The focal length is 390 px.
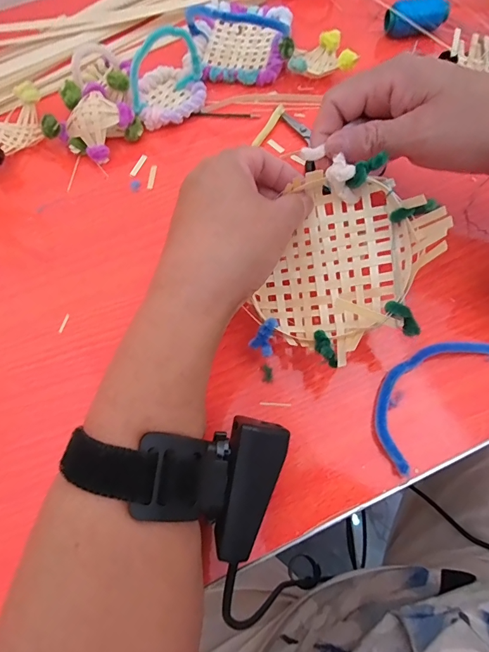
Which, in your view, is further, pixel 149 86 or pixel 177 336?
pixel 149 86

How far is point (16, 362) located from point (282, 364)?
0.185 meters

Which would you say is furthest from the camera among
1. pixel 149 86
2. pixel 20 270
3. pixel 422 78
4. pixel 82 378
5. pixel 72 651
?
pixel 149 86

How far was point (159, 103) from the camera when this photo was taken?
0.363 m

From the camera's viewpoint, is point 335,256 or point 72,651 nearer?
point 72,651

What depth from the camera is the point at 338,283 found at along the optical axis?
0.260 metres

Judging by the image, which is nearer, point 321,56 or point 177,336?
point 177,336

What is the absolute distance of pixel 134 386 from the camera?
0.167 metres

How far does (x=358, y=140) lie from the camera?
25.1 centimetres

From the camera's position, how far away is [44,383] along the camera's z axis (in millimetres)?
259

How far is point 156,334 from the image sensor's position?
173 mm

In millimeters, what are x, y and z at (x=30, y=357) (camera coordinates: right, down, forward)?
(-150, 22, 266)

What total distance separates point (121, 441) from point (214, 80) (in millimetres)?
351

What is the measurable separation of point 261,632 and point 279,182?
1.376ft

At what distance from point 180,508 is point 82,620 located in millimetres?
53

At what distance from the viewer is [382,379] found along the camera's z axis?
0.854 feet

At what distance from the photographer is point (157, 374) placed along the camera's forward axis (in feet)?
0.555

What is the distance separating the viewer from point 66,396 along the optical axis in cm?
25.7

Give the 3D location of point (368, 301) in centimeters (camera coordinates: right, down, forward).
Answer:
(7.9, -1.5, 25.3)

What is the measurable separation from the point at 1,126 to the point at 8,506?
0.322 m

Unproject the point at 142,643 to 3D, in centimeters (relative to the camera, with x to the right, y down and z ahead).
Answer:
(-4.0, 12.5, 14.7)

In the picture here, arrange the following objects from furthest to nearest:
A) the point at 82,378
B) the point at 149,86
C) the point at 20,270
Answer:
the point at 149,86, the point at 20,270, the point at 82,378

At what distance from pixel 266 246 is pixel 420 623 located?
0.832 feet
